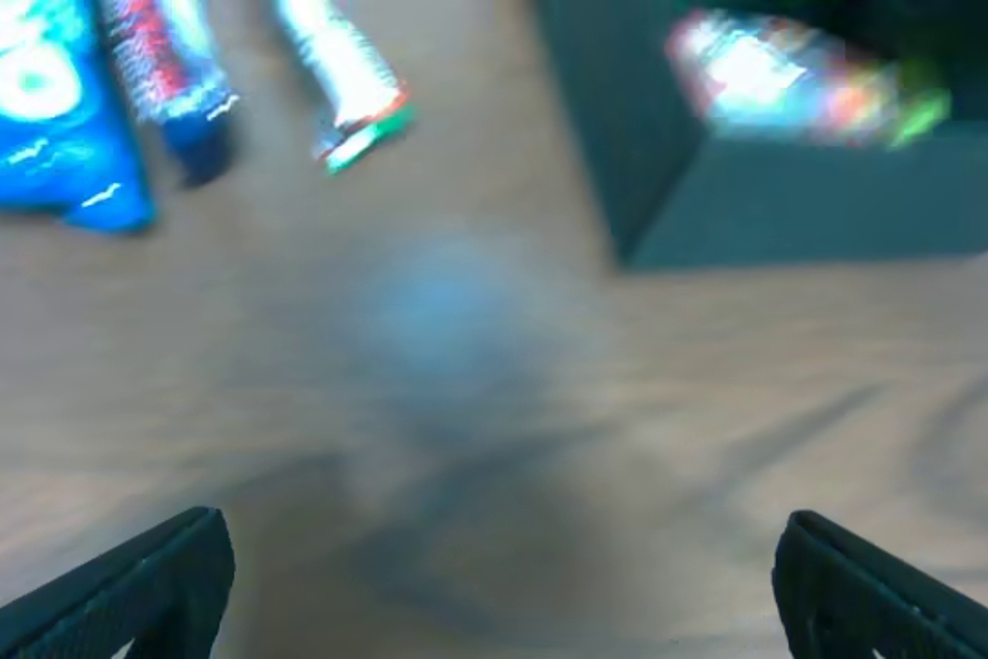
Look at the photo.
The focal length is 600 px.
From the fingertips, how far forward (along the gripper axis) is the blue packet at <183, 97>?
15.3cm
Describe the move, relative to the hand, that would put the fingertips at the blue Oreo pack at <28, 143>.
left 14.7cm, up 4.4cm and forward 12.1cm
The blue packet at <183, 97>: left or right of the hand?
left
Q: Based on the wrist camera image, which vertical direction must the end effector shift to point directly at the blue packet at <183, 97>?
up
